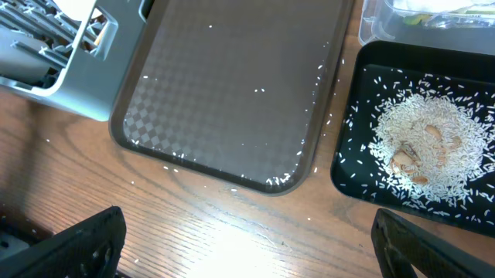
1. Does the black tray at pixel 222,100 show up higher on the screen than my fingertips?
Yes.
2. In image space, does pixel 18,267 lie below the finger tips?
Yes.
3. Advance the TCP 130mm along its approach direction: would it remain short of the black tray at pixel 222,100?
yes
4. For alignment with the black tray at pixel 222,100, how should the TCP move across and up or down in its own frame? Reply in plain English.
You'd move 34mm left and 29mm down.
